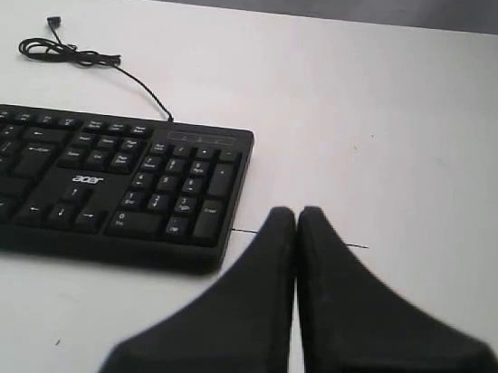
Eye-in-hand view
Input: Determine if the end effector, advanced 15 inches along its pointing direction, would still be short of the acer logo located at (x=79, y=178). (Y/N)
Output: N
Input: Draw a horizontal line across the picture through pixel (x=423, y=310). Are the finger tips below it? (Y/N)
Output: N.
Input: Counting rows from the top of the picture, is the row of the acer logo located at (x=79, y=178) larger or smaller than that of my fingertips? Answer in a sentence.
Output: The row number is smaller for the acer logo located at (x=79, y=178).
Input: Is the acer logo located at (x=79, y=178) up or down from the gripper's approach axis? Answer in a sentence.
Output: To aim directly at the acer logo located at (x=79, y=178), the end effector must shift, in its own frame, down.
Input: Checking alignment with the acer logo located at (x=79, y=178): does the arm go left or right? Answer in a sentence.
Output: From the hand's current position, the acer logo located at (x=79, y=178) is to the left.
